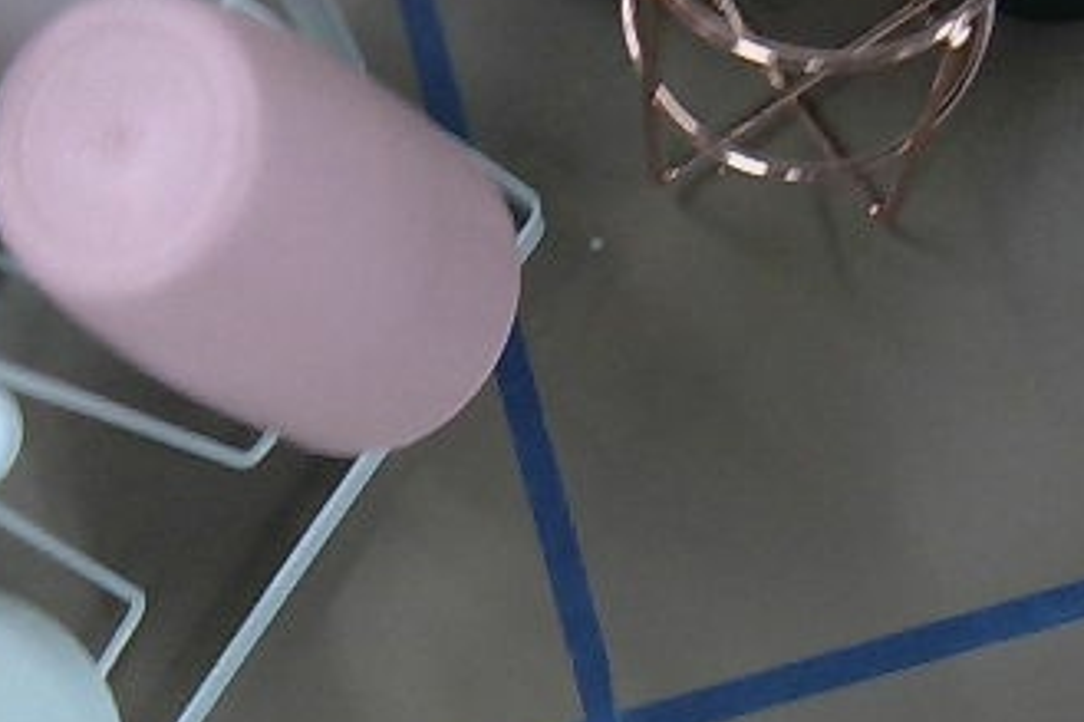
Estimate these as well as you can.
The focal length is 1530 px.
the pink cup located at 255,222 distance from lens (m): 0.259
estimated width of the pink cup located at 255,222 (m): 0.067
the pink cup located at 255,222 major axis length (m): 0.116
